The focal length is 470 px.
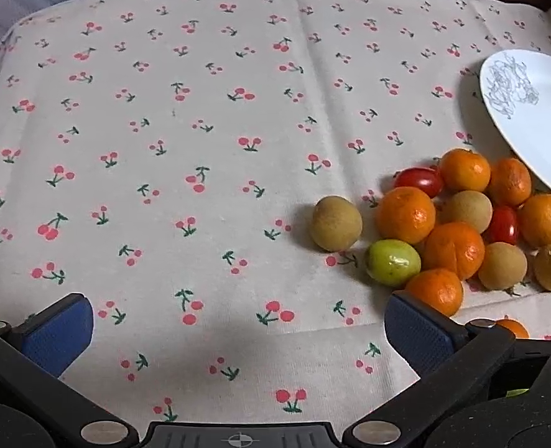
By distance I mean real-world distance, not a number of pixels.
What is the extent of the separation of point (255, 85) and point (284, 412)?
0.216 m

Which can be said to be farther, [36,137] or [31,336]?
[36,137]

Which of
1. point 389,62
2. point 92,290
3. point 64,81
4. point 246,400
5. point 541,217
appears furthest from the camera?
point 389,62

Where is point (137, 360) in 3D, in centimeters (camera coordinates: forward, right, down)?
(20.3, -6.3, 6.4)

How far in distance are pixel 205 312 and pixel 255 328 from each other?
0.085ft

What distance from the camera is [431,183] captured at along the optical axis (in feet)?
0.857

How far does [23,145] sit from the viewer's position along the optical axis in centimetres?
26.3

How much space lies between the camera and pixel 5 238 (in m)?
0.227

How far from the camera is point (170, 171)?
0.873 ft

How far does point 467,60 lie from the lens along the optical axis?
361mm

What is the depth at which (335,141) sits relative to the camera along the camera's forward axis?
11.49 inches

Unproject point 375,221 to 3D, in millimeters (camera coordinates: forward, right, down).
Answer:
(259, 57, -1)

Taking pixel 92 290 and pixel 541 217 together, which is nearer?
pixel 92 290

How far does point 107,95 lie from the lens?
296 millimetres

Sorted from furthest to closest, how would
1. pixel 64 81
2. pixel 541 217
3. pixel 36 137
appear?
pixel 64 81
pixel 36 137
pixel 541 217

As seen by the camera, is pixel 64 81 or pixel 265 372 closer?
pixel 265 372

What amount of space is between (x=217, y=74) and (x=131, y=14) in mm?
108

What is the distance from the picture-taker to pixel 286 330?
221mm

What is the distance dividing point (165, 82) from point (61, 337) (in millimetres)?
231

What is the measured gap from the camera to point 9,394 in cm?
7.1

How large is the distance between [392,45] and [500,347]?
324 mm

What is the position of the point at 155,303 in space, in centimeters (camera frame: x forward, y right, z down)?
(22.0, -5.8, 4.0)

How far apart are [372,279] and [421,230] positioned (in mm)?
36
